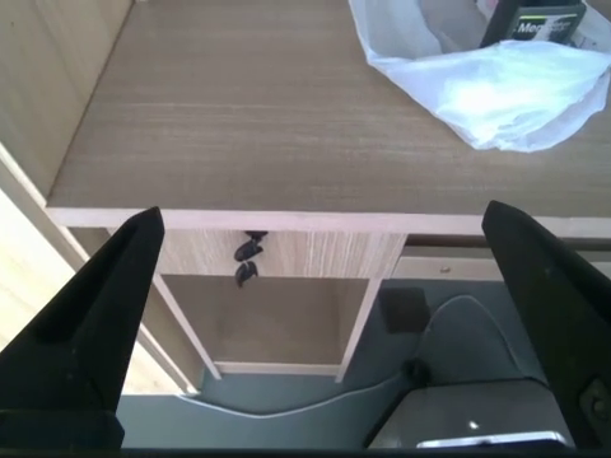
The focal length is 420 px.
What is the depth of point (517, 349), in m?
0.995
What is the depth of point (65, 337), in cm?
8.4
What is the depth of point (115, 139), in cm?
39.7
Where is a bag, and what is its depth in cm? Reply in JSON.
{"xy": [516, 93], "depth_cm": 35.3}
